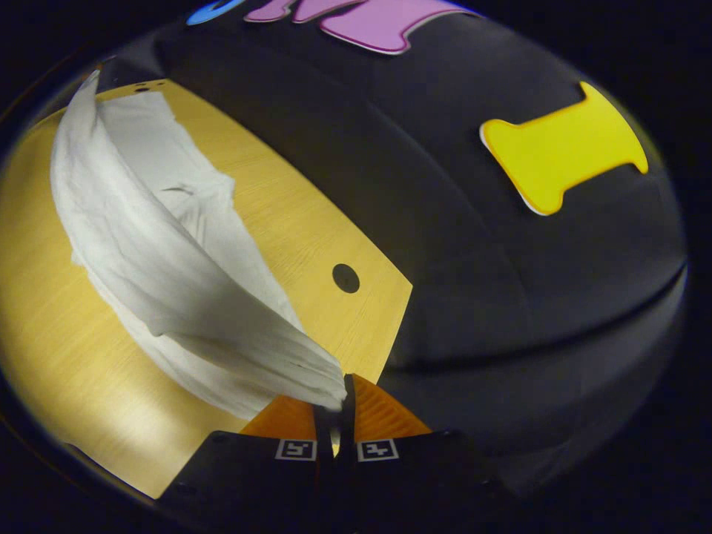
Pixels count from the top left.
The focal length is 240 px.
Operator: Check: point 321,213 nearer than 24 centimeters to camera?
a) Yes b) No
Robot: b)
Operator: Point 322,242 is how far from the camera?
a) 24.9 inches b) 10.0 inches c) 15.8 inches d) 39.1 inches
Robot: c)
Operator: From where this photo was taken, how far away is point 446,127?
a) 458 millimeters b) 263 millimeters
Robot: b)
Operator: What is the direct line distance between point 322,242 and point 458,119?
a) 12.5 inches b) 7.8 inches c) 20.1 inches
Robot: a)
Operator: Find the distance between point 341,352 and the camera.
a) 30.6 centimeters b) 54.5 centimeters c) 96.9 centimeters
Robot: a)
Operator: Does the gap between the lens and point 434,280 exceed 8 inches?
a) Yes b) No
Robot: a)
